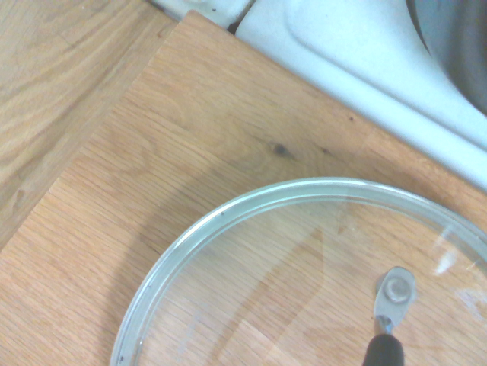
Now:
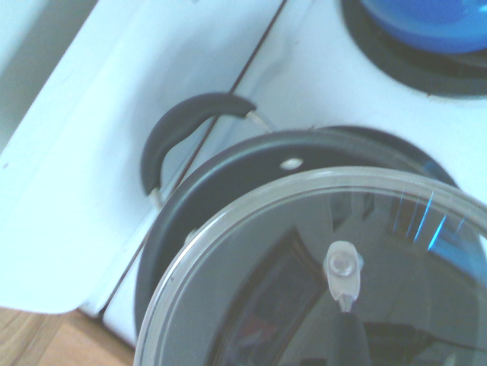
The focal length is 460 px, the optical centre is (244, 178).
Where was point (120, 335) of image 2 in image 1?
[264, 52]
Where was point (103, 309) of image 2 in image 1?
[238, 20]
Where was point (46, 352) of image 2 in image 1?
[154, 55]
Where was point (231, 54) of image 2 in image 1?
out of view
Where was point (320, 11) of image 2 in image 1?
out of view
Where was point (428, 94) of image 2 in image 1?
out of view
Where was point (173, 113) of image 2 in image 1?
out of view
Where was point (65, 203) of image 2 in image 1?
out of view
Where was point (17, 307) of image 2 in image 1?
out of view
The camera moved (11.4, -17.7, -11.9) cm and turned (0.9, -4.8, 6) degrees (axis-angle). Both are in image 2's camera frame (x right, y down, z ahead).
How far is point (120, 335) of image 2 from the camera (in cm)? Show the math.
Match in image 1: (264, 52)
Lens distortion: small
With the camera's turn undone = (264, 52) rotated by (-0.9, 4.8, -6) degrees = (290, 56)
Disparity in y = 56 - 335 = -279 px
Pixels from centre = 56 - 178 = -122 px
Depth = (focal length · move down - pixels from centre · move ahead) / disparity = (460 · (-17.7) - (-122) · (-11.9)) / (-279) = (-8142 - 1451.8) / (-279) = -9593.8 / (-279) = 34.4 cm
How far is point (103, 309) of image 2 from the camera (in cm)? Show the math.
Match in image 1: (238, 20)
Lens distortion: small
With the camera's turn undone = (238, 20) rotated by (-0.9, 4.8, -6) degrees = (260, 27)
Disparity in y = 27 - 309 = -282 px
Pixels from centre = 27 - 178 = -151 px
Depth = (focal length · move down - pixels from centre · move ahead) / disparity = (460 · (-17.7) - (-151) · (-11.9)) / (-282) = (-8142 - 1796.9) / (-282) = -9938.9 / (-282) = 35.2 cm
